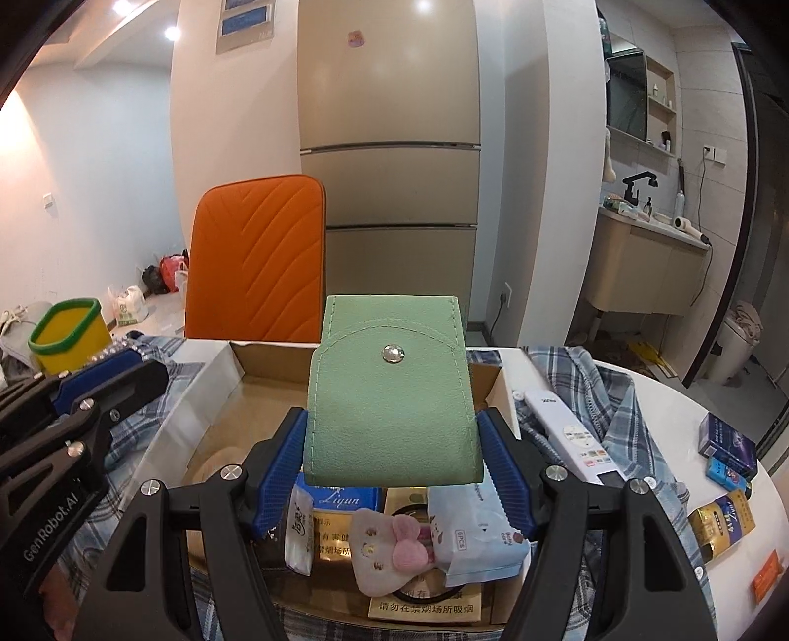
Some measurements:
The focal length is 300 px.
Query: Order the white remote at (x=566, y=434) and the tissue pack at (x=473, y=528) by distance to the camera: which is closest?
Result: It looks like the tissue pack is nearer.
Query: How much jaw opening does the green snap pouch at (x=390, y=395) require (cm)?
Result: Something like 7.0 centimeters.
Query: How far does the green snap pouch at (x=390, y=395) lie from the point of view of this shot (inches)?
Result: Approximately 4.9 inches.
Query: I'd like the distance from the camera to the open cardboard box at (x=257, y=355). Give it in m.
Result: The depth is 0.253 meters.
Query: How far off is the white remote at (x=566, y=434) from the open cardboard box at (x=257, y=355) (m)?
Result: About 0.266 meters apart.
